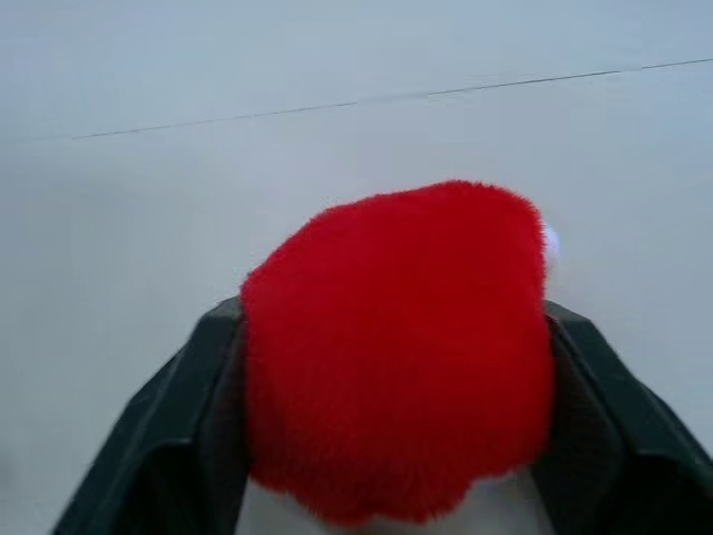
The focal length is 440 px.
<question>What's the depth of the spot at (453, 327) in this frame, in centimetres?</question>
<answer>About 6.7 cm.</answer>
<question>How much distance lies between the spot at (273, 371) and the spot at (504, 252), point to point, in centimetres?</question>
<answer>My estimate is 4.5 cm.</answer>
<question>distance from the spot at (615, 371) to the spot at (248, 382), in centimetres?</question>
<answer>Estimated: 5.6 cm.</answer>
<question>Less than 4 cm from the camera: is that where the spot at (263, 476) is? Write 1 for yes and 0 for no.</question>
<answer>0</answer>
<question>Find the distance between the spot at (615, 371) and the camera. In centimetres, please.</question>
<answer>I'd estimate 6.4 cm.</answer>
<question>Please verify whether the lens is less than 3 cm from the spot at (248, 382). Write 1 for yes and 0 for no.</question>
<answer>0</answer>
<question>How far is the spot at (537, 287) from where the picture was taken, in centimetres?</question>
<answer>The depth is 8.1 cm.</answer>
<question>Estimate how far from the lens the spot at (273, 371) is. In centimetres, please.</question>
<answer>The camera is 7.0 cm from the spot at (273, 371).</answer>
